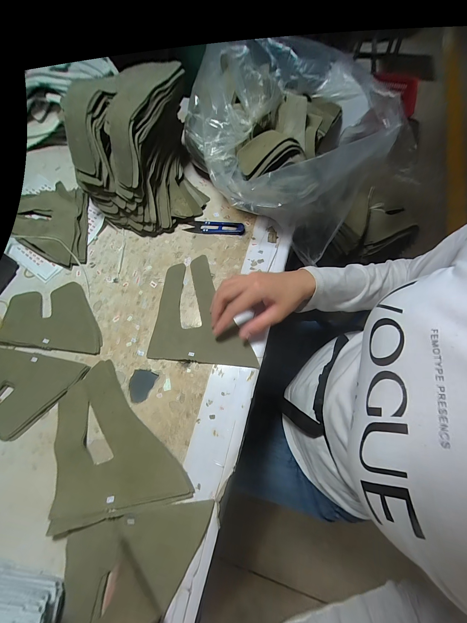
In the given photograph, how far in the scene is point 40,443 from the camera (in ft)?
0.977

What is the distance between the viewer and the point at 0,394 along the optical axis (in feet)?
1.055

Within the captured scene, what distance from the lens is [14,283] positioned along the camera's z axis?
38.7 cm

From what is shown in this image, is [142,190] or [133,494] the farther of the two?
[142,190]

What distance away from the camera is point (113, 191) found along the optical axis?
365mm

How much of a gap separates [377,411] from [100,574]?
1.037ft

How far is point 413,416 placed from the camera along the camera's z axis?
17.8 cm

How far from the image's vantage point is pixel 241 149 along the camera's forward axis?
1.112ft

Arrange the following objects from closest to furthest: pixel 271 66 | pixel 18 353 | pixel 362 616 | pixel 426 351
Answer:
pixel 426 351 → pixel 362 616 → pixel 18 353 → pixel 271 66

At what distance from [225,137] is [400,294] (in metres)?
0.299

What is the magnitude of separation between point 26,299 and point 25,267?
0.064 m

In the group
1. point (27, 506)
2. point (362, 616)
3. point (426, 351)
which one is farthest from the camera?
point (27, 506)

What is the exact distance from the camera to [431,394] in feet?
0.568

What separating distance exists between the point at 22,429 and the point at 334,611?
400 millimetres

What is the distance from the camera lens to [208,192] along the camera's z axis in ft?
1.413

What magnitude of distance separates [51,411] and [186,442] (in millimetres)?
183

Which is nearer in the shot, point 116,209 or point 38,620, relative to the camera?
point 38,620

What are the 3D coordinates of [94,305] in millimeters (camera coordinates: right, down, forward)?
(-211, -9, 366)

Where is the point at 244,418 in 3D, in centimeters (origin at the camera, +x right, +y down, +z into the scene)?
(1.4, 13.2, 29.8)

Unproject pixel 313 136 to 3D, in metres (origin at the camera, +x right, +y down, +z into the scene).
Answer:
(0.120, -0.262, 0.361)

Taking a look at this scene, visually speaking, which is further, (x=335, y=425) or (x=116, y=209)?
(x=116, y=209)

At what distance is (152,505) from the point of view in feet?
0.873

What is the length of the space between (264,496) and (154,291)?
1.418 feet
